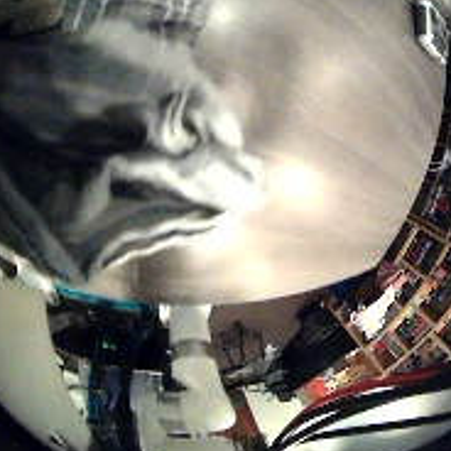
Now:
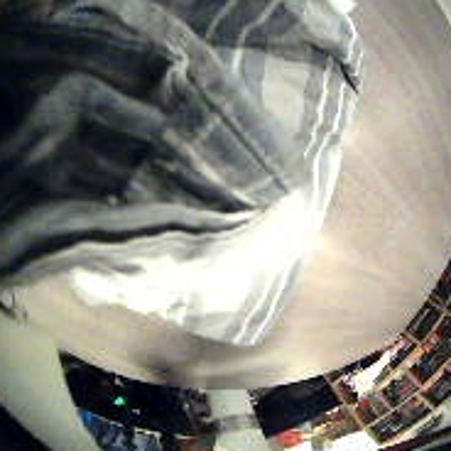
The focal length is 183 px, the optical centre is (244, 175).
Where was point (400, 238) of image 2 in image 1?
[292, 115]
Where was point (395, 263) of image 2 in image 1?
[301, 147]
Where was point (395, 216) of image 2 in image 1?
[266, 87]
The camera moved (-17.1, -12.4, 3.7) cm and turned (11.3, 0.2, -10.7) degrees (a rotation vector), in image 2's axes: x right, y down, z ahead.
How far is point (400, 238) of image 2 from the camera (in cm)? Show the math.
Match in image 1: (292, 115)
Lens distortion: too large to triangulate
Estimated depth ≈ 22.9 cm
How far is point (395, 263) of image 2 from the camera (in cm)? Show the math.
Match in image 1: (301, 147)
Lens distortion: too large to triangulate
Estimated depth ≈ 23.9 cm
